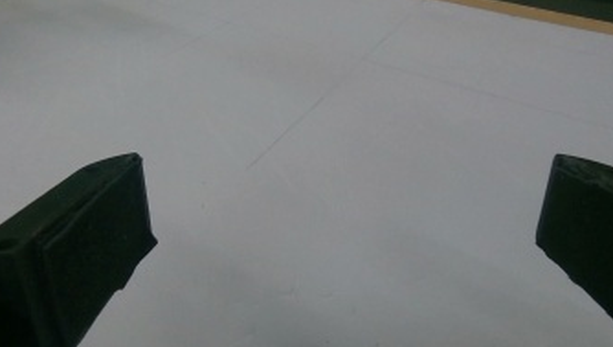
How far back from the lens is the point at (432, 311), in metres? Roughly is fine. 0.14 m.
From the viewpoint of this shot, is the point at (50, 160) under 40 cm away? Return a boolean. True
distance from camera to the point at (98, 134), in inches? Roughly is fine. 8 in.
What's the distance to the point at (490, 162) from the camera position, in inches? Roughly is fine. It's roughly 8 in from the lens.
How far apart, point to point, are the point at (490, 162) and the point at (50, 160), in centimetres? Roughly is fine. 22 cm or so.
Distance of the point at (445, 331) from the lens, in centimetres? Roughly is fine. Looks like 14 cm.
